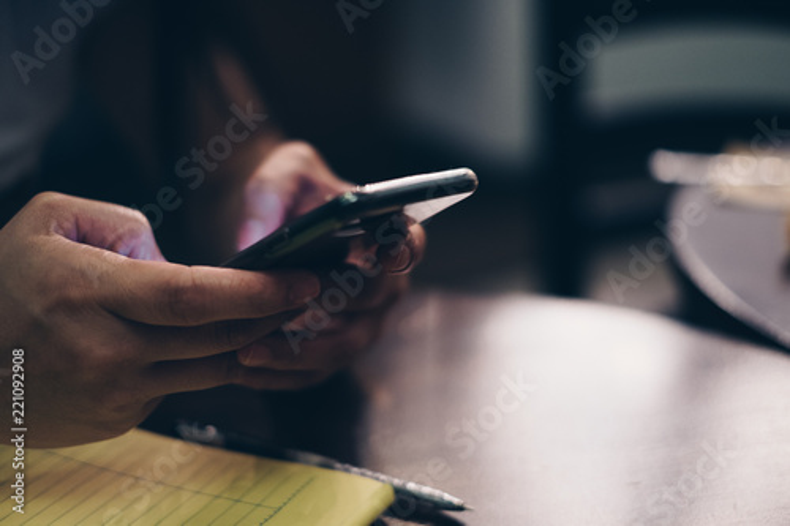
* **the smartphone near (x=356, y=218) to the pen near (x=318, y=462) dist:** 11.4 centimeters
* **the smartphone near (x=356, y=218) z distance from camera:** 41.5 centimeters
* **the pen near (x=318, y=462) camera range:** 46.9 centimeters
